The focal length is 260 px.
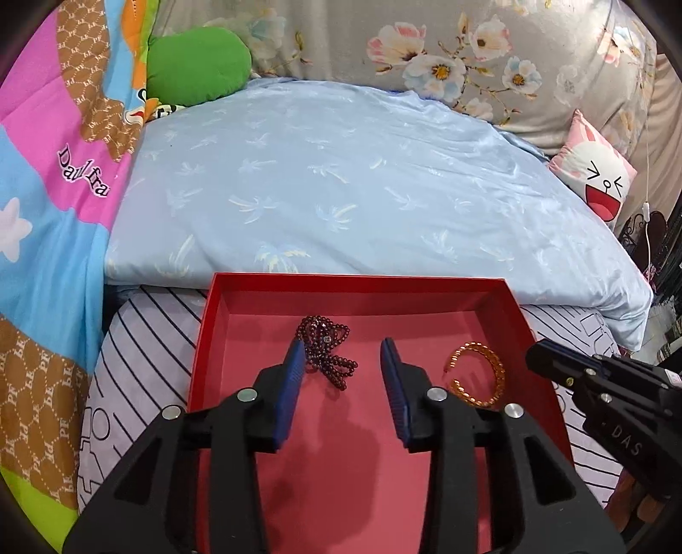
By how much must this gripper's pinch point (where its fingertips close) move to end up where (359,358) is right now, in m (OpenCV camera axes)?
(0.014, 0.026, 0.060)

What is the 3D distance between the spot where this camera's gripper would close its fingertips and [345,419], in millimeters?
68

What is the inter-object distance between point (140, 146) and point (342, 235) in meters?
0.38

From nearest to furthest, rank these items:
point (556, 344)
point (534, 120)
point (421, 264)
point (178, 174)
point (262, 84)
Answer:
point (556, 344) < point (421, 264) < point (178, 174) < point (262, 84) < point (534, 120)

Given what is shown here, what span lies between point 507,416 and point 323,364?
136 millimetres

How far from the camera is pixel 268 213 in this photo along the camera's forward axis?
22.9 centimetres

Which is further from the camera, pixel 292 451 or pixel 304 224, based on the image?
pixel 304 224

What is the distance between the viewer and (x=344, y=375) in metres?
0.18

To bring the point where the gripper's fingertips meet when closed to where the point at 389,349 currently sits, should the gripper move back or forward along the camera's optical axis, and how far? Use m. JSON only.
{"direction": "back", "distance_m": 0.022}

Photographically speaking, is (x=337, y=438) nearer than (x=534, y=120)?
Yes

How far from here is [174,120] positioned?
1.325 ft

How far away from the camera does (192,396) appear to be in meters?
0.11

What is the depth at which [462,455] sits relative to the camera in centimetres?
4.9

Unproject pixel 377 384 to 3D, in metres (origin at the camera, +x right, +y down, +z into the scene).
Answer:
(0.027, 0.078, 0.179)

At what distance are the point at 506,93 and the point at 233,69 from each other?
0.93 metres

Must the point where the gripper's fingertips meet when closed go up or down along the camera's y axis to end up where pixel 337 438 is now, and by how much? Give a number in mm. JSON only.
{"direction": "down", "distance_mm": 72}

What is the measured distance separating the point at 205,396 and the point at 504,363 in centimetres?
23.3

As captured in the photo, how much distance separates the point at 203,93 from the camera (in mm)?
486

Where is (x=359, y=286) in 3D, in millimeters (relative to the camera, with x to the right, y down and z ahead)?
(13, 7, 187)

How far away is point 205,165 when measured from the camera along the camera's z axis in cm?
27.4

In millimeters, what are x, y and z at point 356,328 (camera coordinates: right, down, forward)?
(12, 41, 205)

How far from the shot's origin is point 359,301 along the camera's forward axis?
0.653ft

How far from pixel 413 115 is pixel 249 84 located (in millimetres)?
506

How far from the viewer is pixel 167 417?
61 mm

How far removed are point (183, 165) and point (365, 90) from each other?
64.5cm

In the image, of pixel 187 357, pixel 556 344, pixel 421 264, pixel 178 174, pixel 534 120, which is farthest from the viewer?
pixel 534 120

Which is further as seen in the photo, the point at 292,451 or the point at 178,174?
the point at 178,174
